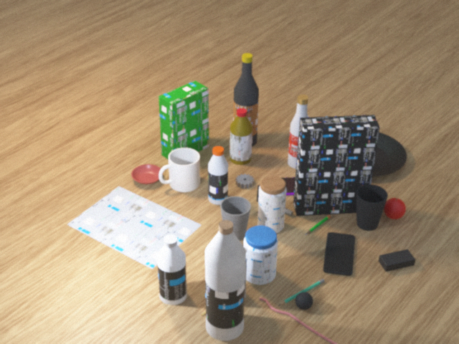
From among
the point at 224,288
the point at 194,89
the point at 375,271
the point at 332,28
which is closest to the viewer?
the point at 224,288

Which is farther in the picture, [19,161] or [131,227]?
[19,161]

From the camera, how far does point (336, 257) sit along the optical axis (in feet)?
6.403

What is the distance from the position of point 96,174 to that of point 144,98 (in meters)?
0.450

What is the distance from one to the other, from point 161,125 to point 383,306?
2.786ft

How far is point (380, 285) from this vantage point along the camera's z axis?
1.884 metres

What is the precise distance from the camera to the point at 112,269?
1918mm

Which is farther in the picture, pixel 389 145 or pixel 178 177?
pixel 389 145

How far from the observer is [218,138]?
240.2 cm

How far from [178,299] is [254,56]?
1.286 meters

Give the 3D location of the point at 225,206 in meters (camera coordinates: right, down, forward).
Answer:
(-0.010, 0.092, 2.002)

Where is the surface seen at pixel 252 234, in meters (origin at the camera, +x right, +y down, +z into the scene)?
(0.056, 0.151, 1.832)

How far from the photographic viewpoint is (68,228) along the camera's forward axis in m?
2.045

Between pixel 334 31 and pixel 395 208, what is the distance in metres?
1.174

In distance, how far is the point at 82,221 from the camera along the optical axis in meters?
2.067

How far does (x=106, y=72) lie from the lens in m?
2.737

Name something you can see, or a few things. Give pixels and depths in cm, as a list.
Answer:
- box (333, 163): 199.9 cm

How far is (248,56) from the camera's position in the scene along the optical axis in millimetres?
2211
